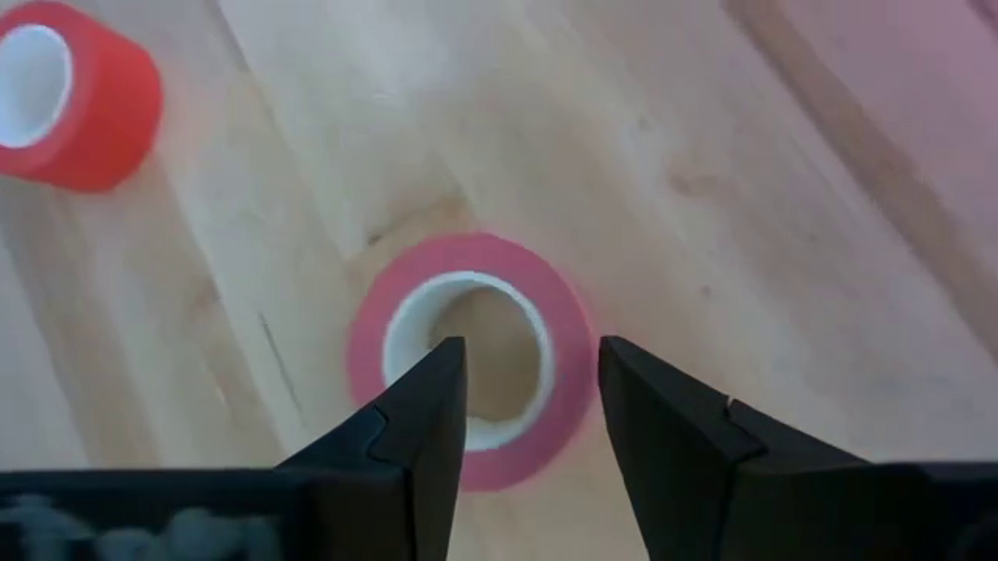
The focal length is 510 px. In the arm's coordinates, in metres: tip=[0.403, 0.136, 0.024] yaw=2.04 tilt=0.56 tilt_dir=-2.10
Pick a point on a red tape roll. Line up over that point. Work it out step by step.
Red tape roll: at (557, 419)
Spot straight below the gripper: (552, 362)
Gap right in the image ≈ 0.000 m
Gap up in the image ≈ -0.013 m
Image right, in the arm's axes = (cos(yaw), sin(yaw)) = (cos(2.04), sin(2.04)) = (-0.452, 0.892)
Image up, in the arm's axes = (-sin(yaw), cos(yaw)) = (-0.892, -0.452)
Move = gap right · image right + gap up · image up = 0.000 · (-0.452, 0.892) + (-0.013) · (-0.892, -0.452) = (0.012, 0.006) m
Goal = tip + move = (0.403, 0.136) + (0.012, 0.006) = (0.415, 0.142) m
Distance to move = √(0.012² + 0.006²) = 0.013 m
Lined up before moving (within 0.02 m)? 0.013 < 0.02, so yes
